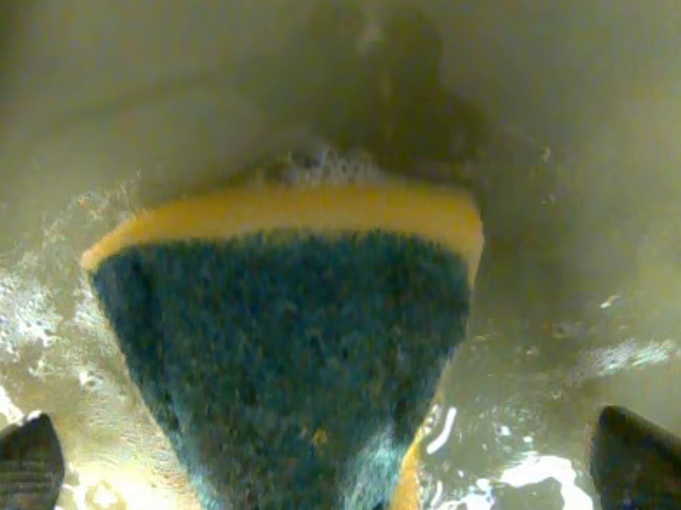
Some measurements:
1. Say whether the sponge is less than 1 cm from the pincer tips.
No.
